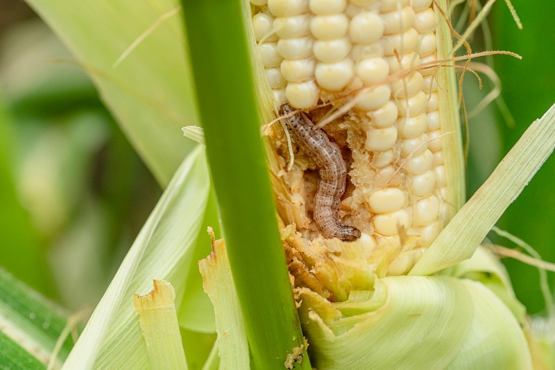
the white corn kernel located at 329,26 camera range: 161 mm
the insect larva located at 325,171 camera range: 177 mm
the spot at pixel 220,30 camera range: 133 mm
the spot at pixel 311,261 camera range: 176 mm
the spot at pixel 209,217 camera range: 219 mm
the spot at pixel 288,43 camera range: 165 mm
